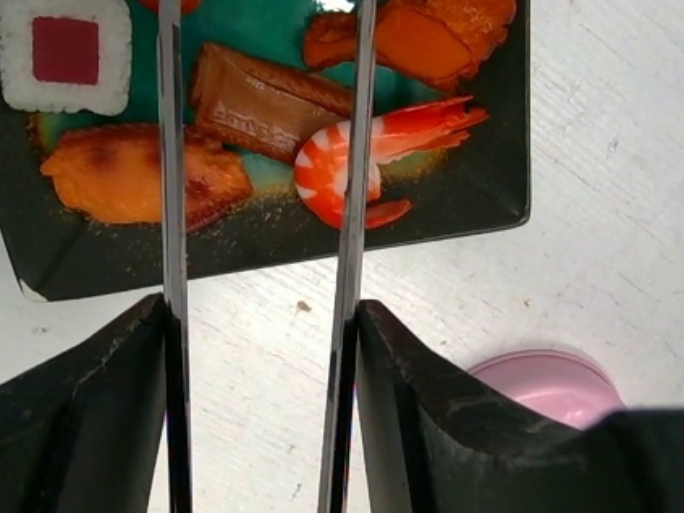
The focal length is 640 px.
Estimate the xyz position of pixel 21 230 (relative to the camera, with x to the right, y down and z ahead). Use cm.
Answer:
(-12.3, -1.0, 23.4)

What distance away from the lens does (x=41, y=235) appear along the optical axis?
23.7 cm

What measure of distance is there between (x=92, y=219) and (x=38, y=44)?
7.1 centimetres

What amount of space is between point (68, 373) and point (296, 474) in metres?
0.257

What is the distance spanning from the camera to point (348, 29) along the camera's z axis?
224 millimetres

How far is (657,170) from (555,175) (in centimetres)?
4.7

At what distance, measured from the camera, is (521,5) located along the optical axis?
0.744ft

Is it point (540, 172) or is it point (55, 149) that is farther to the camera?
point (540, 172)

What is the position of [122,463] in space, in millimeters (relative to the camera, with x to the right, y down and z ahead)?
(-37, 35, 105)

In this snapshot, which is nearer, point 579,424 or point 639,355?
point 579,424

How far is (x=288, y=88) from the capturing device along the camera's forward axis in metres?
0.230

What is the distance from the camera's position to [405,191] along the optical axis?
25.5 cm

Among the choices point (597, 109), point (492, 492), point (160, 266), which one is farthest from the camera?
point (597, 109)

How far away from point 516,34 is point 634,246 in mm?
129

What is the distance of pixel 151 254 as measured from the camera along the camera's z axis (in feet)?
0.814

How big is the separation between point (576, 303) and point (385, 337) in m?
0.224

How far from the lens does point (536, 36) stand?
0.855 feet

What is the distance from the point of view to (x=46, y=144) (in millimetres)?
228

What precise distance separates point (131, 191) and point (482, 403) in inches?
6.90

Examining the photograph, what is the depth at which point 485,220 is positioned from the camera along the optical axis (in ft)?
0.857

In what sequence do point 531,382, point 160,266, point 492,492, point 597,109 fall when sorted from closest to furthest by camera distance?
point 492,492 → point 160,266 → point 597,109 → point 531,382

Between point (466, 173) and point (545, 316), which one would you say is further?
point (545, 316)

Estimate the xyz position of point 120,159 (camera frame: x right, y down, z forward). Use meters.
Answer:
(-0.080, -0.035, 0.223)
